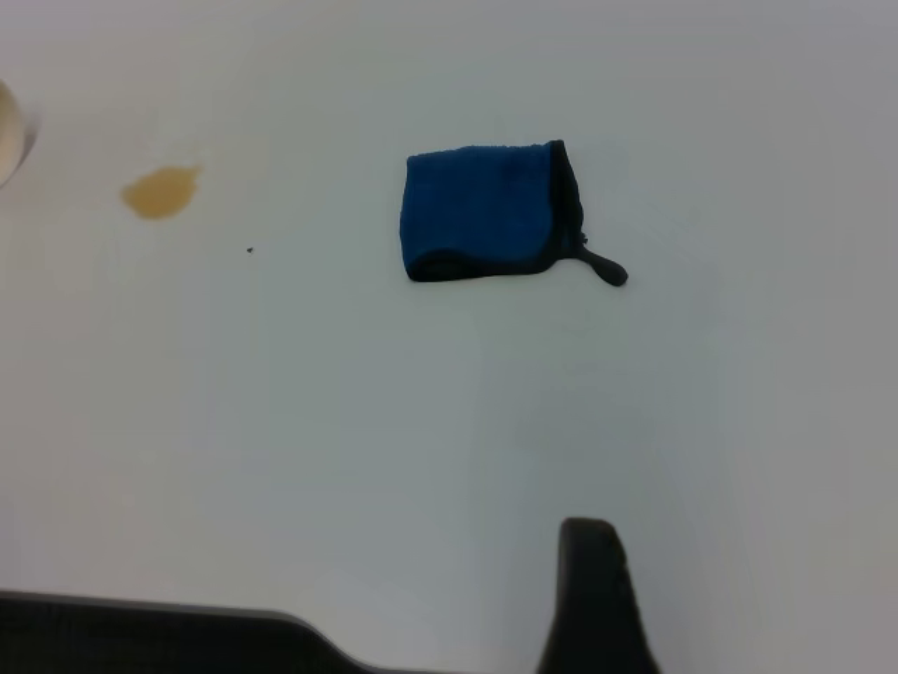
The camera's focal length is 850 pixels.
Which is horizontally closer to the left edge of the image, the stain at pixel <160, 193> or the rag at pixel <484, 214>?
The stain
If you sort the rag at pixel <484, 214> and the stain at pixel <160, 193> by negative x ascending, which is at index 0, the rag at pixel <484, 214> or the stain at pixel <160, 193>?
The rag
